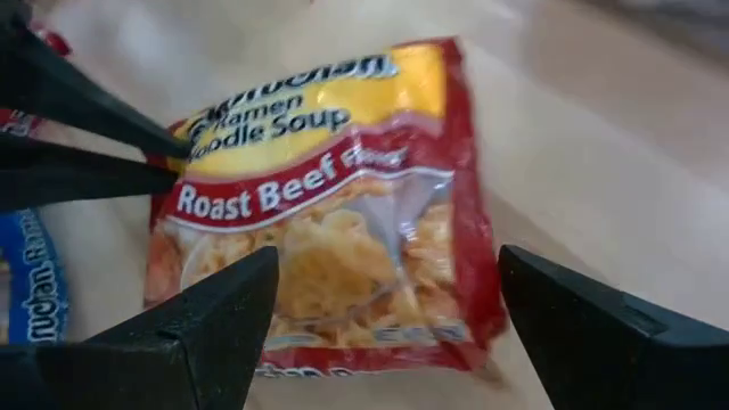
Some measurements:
(1) What's the camera's distance to the red-and-yellow Roast Beef packet @ 330,216?
Solution: About 108mm.
(2) How far do I need to slide sideways to line up with the red-and-yellow Roast Beef packet @ 330,216?
Solution: 19mm left or so.
(3) What's the image-vertical offset of the red-and-yellow Roast Beef packet @ 330,216 from the gripper's line in the wrist camera?
Solution: Moving 14mm up aligns it.
